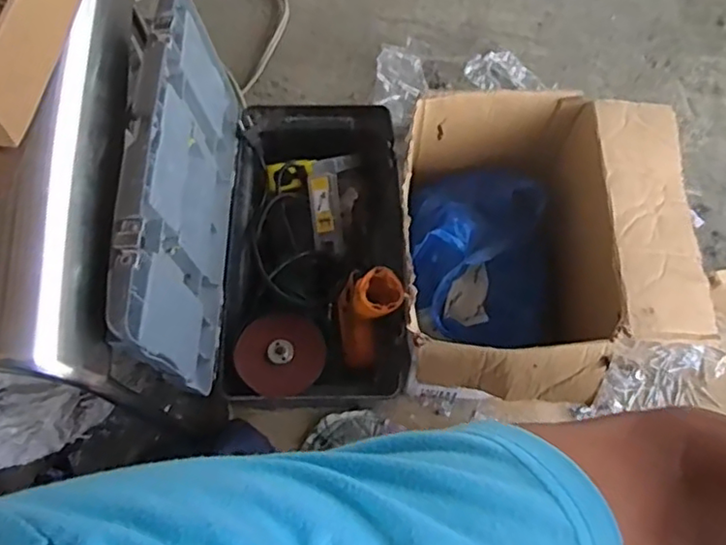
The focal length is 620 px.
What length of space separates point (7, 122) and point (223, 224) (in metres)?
0.293

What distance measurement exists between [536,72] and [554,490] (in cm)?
99.8

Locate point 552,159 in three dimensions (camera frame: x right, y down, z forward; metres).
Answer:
(0.250, -0.150, 0.822)

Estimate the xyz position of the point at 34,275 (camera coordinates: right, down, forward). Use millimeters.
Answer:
(-274, 2, 521)

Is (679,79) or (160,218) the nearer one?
(160,218)

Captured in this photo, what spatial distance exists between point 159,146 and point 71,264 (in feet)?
0.453

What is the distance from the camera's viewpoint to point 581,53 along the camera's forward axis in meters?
1.102

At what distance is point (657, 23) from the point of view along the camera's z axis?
1126 mm

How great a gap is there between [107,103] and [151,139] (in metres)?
0.080

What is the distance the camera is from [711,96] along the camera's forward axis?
1.058 meters

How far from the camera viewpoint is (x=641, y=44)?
1106 mm

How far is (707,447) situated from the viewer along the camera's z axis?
23.7 centimetres

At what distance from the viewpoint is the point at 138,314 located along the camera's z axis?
1.755 feet

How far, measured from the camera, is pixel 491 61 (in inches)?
42.20

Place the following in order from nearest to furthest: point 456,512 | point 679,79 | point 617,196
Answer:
point 456,512, point 617,196, point 679,79

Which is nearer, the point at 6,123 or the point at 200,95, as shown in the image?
the point at 6,123

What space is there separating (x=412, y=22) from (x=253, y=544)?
111.2 centimetres

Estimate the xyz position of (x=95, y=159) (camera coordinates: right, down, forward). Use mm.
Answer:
(-259, -110, 603)

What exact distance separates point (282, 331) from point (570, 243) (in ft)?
1.232

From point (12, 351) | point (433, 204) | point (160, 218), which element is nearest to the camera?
point (12, 351)

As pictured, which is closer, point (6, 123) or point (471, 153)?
point (6, 123)

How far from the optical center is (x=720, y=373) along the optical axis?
83.9cm

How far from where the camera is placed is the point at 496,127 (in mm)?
801
